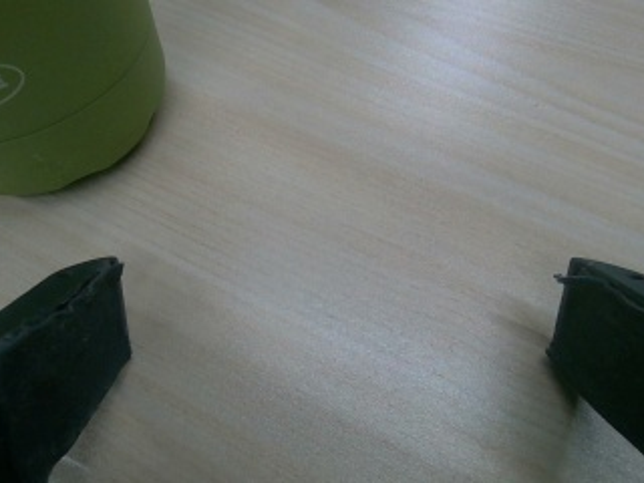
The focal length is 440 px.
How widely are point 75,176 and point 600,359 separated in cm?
11.7

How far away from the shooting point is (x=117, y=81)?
97 mm

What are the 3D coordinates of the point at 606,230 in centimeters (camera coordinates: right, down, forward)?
(7.3, -0.3, 11.6)

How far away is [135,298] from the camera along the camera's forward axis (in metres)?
0.100

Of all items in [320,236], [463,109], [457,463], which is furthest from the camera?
[463,109]

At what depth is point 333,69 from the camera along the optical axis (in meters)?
0.137

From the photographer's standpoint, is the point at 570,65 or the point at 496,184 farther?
the point at 570,65

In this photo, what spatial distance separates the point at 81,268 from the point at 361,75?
100 millimetres

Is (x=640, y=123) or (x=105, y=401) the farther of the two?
(x=640, y=123)

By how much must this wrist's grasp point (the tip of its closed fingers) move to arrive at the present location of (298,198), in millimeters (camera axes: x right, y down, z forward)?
(-9, -18, 2)

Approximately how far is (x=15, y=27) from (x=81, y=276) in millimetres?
45

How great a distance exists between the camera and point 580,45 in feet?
0.482

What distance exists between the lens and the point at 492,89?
13.6 centimetres

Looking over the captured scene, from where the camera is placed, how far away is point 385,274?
107mm

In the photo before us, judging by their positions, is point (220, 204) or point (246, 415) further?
point (220, 204)

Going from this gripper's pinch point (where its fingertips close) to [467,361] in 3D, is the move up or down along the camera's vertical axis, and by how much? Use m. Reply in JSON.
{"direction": "down", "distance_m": 0.020}

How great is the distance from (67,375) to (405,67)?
124 mm

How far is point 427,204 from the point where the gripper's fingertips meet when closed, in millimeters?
30

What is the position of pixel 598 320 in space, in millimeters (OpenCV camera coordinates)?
(45, 13, 74)

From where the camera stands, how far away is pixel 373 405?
0.305ft

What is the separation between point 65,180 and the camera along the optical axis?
0.341ft

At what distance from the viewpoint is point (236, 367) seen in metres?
0.095

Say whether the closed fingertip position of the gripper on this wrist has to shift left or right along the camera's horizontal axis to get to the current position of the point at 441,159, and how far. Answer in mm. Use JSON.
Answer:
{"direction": "right", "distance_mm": 31}

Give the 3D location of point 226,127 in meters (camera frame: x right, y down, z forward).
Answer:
(-0.028, -0.033, 0.125)

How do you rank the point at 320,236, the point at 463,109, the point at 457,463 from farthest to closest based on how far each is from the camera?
1. the point at 463,109
2. the point at 320,236
3. the point at 457,463

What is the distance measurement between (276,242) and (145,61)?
0.055 meters
